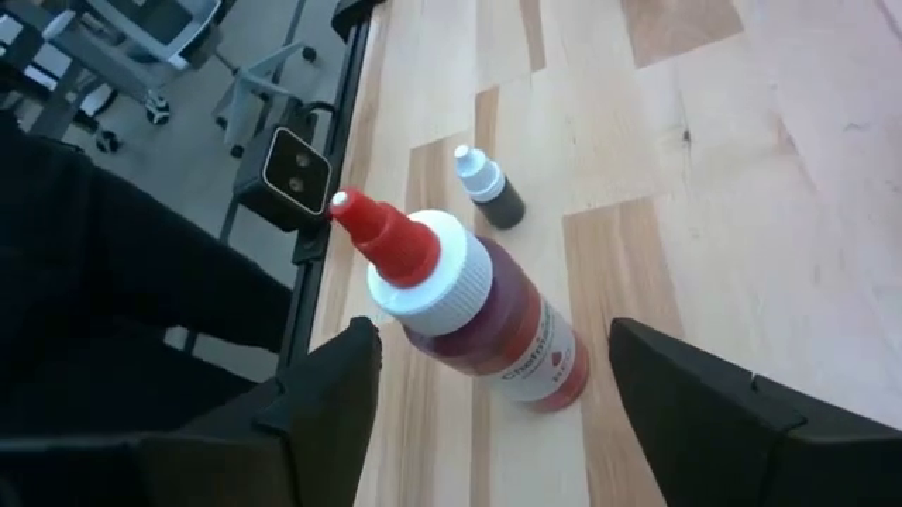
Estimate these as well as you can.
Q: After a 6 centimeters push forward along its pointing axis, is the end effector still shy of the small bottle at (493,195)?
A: yes
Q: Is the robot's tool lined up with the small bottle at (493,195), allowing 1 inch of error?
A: yes
